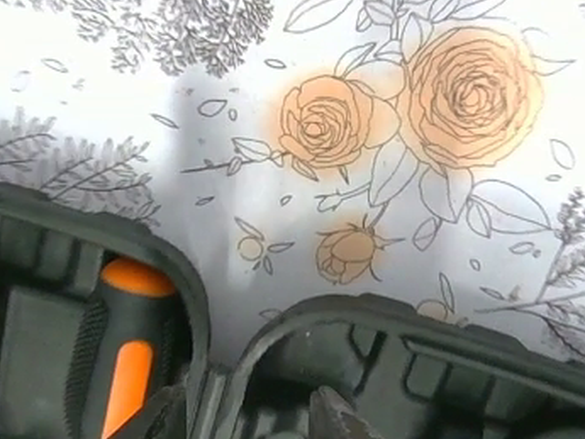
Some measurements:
Q: To push the screwdriver at <134, 326> off the nearer of the photo's left and right edges, which side of it do I poke, right or left?
A: Right.
Q: If the screwdriver at <134, 326> swapped spots with whatever lies at the centre of the frame, would the centre item head right or left?
A: Left.
